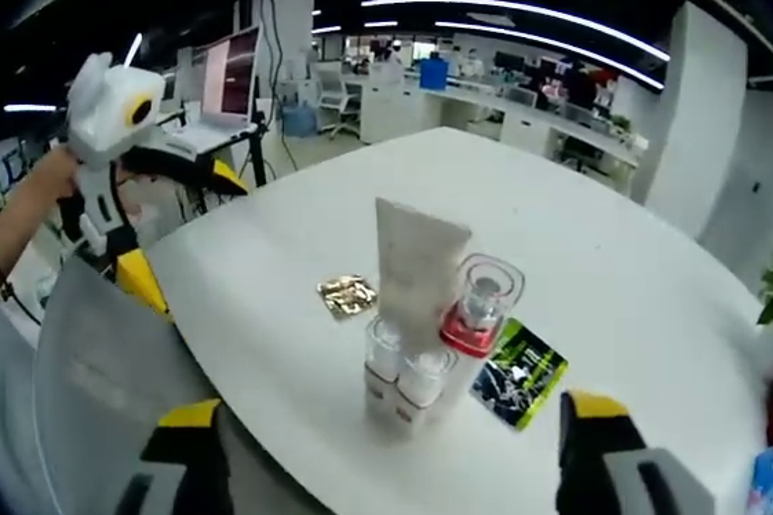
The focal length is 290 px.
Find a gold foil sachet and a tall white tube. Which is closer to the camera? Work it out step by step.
Gold foil sachet: at (347, 293), depth ≈ 36.4 cm
Tall white tube: at (416, 267), depth ≈ 17.3 cm
Compare the depths: 17.3 < 36.4
Answer: tall white tube
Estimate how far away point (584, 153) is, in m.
2.458
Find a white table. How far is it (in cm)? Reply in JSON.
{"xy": [615, 288], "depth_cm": 40.0}
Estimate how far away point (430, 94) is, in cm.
234.6
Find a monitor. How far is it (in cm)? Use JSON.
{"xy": [230, 77], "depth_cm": 49.3}
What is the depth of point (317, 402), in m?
0.253
